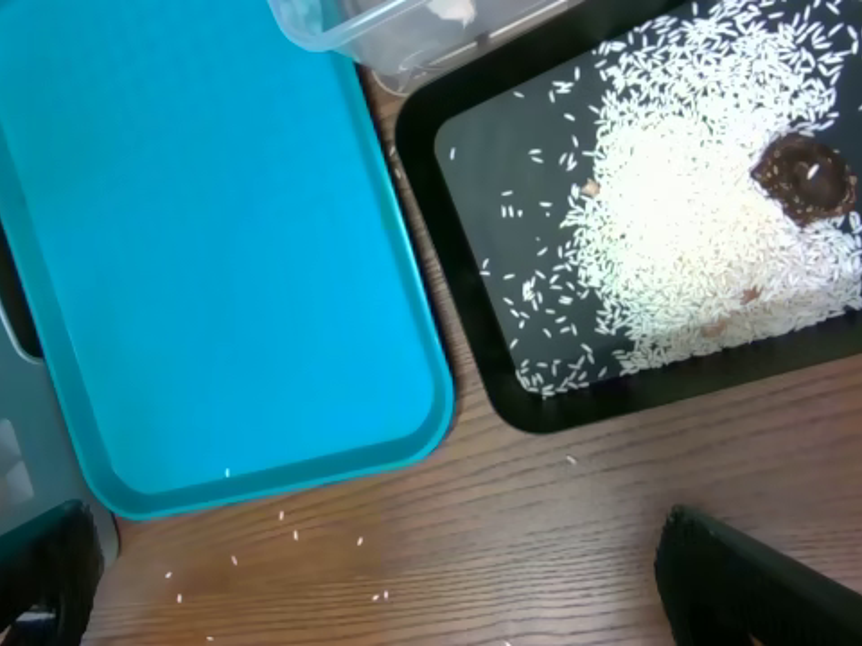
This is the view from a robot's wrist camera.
tip-to-scrap offset = 7.3 inches to the right, 1.0 inches up and 7.3 inches forward.
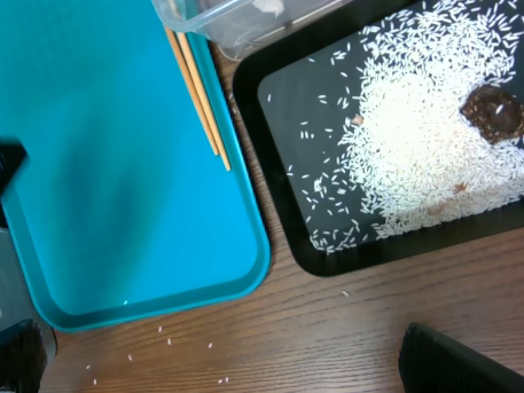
tip-to-chopsticks offset = 0.9 inches to the left, 0.7 inches up and 11.0 inches forward.
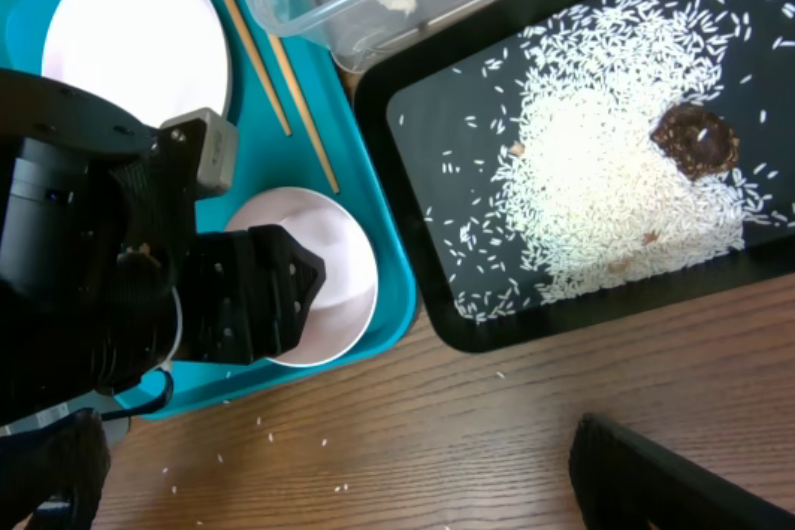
tip-to-brown scrap offset = 7.8 inches to the right, 0.9 inches up and 7.9 inches forward.
